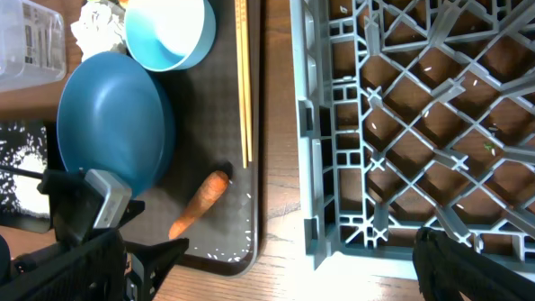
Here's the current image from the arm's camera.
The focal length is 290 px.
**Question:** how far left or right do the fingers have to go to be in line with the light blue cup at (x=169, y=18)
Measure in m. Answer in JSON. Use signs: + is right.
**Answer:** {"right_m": -0.128}

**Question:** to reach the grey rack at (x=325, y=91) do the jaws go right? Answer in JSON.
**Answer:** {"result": true}

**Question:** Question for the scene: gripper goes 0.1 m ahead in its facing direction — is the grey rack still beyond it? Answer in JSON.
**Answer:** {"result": true}

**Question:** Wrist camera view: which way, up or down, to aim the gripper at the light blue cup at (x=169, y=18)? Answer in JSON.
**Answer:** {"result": "up"}

